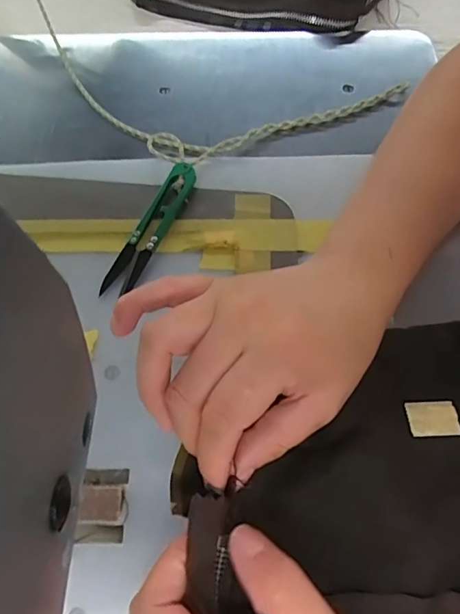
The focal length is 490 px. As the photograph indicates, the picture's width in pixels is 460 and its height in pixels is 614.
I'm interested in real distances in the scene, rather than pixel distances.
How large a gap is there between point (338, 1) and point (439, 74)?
0.157 m

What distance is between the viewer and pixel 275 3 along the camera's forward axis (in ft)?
1.387

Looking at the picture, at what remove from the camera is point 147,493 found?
270 mm

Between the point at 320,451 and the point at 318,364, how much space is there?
6.5cm

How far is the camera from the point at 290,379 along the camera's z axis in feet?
0.663

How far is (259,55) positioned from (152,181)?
5.92 inches

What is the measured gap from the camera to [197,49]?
40.4cm

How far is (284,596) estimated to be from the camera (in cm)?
18.3

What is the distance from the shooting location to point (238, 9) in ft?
1.423

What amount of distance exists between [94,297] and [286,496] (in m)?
0.163

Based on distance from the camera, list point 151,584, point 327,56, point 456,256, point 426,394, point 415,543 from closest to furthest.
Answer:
point 151,584
point 415,543
point 426,394
point 456,256
point 327,56

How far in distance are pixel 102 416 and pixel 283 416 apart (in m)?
0.116

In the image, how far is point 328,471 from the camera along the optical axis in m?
0.248

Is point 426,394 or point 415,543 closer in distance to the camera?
point 415,543

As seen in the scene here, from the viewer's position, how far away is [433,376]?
0.899 ft

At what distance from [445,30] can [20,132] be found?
1.259 feet

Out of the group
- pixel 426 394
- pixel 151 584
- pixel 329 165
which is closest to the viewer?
pixel 151 584

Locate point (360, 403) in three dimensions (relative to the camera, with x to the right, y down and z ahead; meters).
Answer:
(0.068, 0.050, 0.260)

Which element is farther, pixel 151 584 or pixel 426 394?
pixel 426 394

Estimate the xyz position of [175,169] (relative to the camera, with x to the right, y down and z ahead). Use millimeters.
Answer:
(-38, -96, 337)

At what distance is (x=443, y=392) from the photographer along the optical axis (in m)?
0.272

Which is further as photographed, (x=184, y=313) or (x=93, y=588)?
(x=93, y=588)

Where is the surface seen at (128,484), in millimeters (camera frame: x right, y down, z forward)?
(-53, 93, 272)
